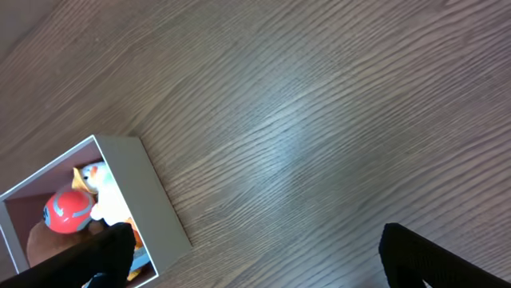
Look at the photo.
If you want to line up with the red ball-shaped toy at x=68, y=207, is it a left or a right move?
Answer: Left
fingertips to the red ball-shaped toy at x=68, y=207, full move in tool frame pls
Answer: Left 24.2 cm, then down 14.4 cm, then forward 19.6 cm
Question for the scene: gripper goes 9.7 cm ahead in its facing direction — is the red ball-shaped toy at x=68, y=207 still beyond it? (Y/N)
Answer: Y
